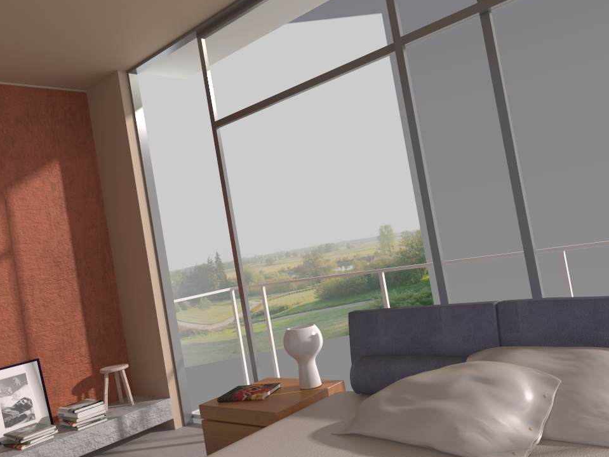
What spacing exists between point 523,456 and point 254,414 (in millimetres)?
1484

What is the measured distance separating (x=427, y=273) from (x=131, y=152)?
19.3m

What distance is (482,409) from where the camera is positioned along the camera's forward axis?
1944 mm

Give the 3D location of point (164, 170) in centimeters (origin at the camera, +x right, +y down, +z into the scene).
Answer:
(-537, -222, 2158)

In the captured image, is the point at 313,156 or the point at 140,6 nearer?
the point at 140,6

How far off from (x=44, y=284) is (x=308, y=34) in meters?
20.0

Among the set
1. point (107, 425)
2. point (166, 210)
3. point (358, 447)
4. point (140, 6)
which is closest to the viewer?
point (358, 447)

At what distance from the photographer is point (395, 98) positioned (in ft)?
75.9

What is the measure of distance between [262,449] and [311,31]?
22.3 m

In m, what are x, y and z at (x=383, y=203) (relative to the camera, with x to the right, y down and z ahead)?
(3.21, -1.03, 22.80)

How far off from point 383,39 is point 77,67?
20265mm

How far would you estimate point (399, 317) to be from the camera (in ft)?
9.36

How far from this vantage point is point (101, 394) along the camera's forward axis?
16.3 ft

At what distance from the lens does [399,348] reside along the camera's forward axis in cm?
284

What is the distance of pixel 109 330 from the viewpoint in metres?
5.13

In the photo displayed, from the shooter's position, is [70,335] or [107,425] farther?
[70,335]

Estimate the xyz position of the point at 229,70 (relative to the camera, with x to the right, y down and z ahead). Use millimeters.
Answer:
(-2958, -6241, 22184)

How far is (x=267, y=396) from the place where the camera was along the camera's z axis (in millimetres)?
3124

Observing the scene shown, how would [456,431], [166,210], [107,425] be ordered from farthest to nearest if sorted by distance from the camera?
1. [166,210]
2. [107,425]
3. [456,431]

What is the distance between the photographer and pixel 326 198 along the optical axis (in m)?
22.5

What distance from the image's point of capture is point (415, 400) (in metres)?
2.14

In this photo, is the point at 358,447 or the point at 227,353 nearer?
the point at 358,447

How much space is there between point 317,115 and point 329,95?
1.00 meters
